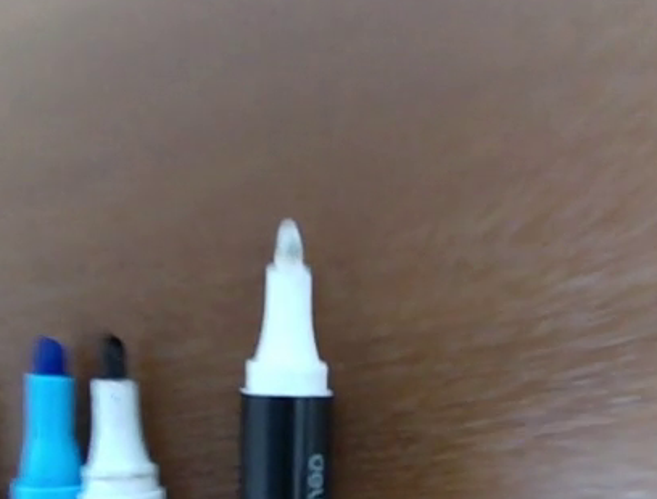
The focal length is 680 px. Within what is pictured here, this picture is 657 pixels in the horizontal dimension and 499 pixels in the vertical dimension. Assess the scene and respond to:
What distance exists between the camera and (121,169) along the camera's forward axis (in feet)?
0.409

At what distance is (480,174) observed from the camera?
116 millimetres

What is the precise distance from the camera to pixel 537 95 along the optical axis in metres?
0.117

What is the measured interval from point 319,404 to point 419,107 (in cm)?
5.5

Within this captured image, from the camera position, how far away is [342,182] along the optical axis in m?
0.119

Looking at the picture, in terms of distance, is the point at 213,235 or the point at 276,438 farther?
the point at 213,235

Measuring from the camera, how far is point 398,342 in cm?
11.3

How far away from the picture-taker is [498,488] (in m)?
0.107

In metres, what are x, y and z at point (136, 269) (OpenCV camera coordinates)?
(-0.035, 0.003, 0.121)

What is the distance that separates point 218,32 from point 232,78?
11 millimetres

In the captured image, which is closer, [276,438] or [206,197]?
[276,438]

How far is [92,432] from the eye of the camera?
11.7cm

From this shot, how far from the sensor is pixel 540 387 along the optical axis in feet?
0.356

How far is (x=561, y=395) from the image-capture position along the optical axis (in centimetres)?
10.8

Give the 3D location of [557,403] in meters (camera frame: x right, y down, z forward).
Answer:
(0.039, 0.025, 0.108)

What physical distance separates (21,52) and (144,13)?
3.0 centimetres

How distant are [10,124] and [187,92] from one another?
1.59 inches

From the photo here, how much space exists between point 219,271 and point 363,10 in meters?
0.056

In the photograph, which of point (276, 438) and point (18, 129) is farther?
point (18, 129)

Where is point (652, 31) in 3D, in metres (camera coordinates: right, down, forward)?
(0.063, -0.044, 0.116)

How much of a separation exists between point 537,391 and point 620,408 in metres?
0.016
